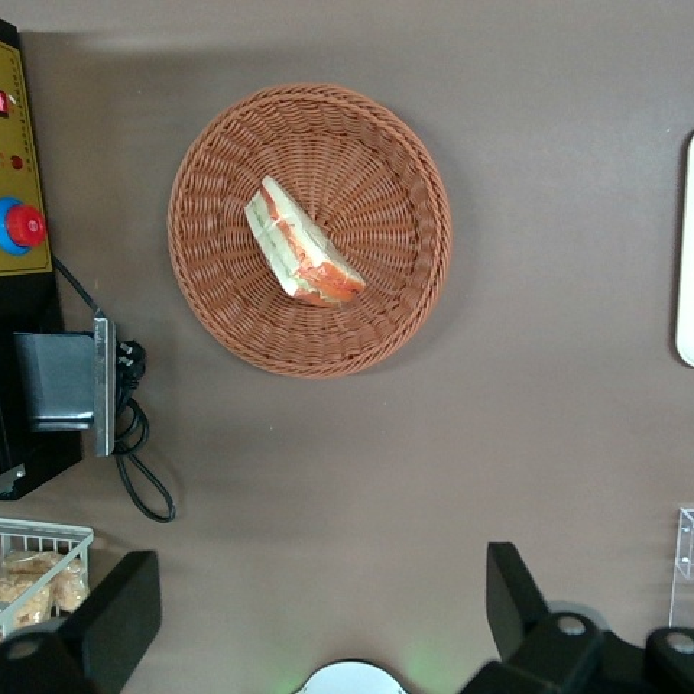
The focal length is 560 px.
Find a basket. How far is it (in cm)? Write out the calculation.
Position in the image: (340, 152)
Endpoints: (309, 84), (309, 376)
Apparent size = 376 - 84 = 292 px
Real size ≈ 29.1 cm
Distance from the camera = focal length × real size / apparent size = 560 × 29.1 / 292 = 55.8 cm
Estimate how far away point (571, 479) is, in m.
0.665
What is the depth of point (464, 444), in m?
0.662
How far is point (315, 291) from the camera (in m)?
0.528
